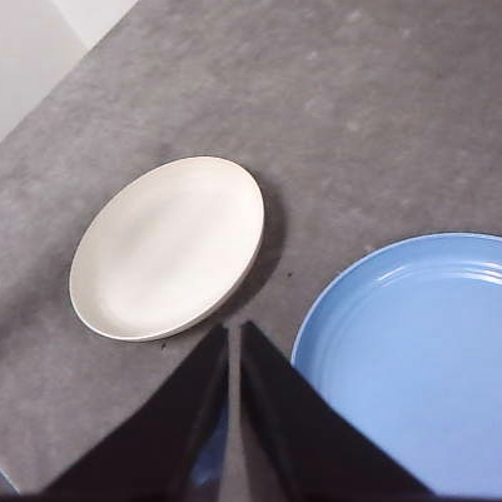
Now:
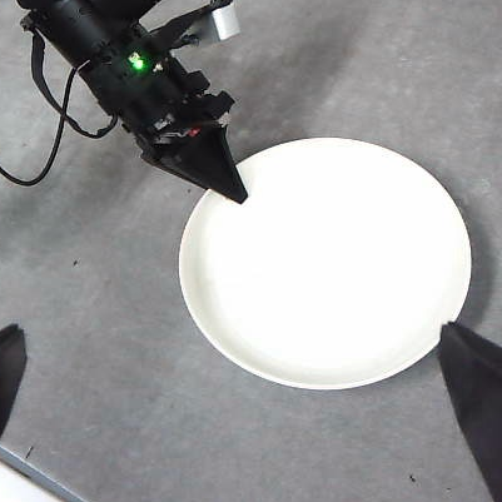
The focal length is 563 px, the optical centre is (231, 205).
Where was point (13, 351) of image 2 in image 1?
on the gripper
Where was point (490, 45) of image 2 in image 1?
out of view
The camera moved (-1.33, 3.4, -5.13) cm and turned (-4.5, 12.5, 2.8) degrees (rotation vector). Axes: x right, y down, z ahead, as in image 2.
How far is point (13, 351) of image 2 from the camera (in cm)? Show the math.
In image 1: it moves with the camera, so can't triangulate
Estimated depth ~ 11.7 cm
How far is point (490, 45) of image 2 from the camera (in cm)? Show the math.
In image 1: out of view, so can't triangulate
Estimated depth ~ 50.6 cm
